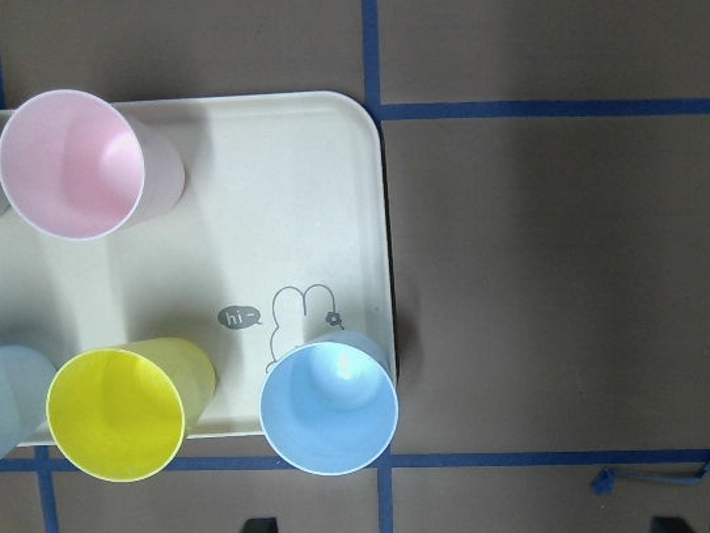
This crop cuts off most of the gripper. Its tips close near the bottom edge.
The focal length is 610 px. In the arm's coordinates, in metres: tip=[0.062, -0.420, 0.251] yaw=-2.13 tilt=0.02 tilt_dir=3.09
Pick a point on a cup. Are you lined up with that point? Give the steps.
Cup: pixel (85, 170)
Where the gripper would land: (440, 347)
Offset right in the image ≈ -0.210 m
Offset up in the image ≈ 0.121 m
Image right, in the arm's axes = (cos(yaw), sin(yaw)) = (cos(-2.13), sin(-2.13)) = (-0.531, -0.848)
Image up, in the arm's axes = (-sin(yaw), cos(yaw)) = (0.848, -0.531)
Move = offset right × image right + offset up × image up = -0.210 × (-0.531, -0.848) + 0.121 × (0.848, -0.531) = (0.214, 0.114) m
New position = tip + move = (0.062, -0.420) + (0.214, 0.114) = (0.276, -0.306) m
Distance to move = √(0.214² + 0.114²) = 0.242 m
Lined up (within 0.02 m)? 0.242 ≥ 0.02, so no
